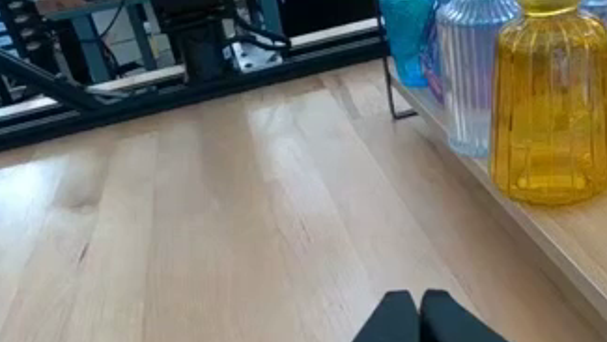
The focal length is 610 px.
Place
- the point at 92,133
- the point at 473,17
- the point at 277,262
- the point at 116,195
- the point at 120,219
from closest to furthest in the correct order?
the point at 473,17, the point at 277,262, the point at 120,219, the point at 116,195, the point at 92,133

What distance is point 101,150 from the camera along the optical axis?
666 millimetres

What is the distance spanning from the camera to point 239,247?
0.43 m

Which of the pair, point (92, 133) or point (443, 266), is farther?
point (92, 133)

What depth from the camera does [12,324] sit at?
405 mm

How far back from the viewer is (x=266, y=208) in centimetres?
47.5

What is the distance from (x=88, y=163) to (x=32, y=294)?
224 millimetres

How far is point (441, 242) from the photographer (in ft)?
1.26

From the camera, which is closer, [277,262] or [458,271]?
[458,271]

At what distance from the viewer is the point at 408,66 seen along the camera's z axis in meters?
0.49

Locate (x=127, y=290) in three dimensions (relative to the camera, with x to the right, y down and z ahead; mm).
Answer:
(-117, 81, 411)

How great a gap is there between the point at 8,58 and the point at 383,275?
55.2 cm

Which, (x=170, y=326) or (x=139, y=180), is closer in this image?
(x=170, y=326)

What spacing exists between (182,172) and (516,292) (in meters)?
0.34

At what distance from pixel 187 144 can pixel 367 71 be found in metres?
0.23

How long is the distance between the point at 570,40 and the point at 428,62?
179mm

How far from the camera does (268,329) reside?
34.4cm

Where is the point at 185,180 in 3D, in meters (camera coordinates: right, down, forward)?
(-0.104, 0.009, 0.552)

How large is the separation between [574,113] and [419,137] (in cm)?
23.2

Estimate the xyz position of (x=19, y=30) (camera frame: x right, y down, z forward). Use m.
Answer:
(-0.999, -0.490, 2.270)

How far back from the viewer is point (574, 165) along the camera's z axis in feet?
1.01

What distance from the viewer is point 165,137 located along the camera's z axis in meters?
0.66

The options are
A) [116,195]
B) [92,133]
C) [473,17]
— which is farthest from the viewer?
[92,133]
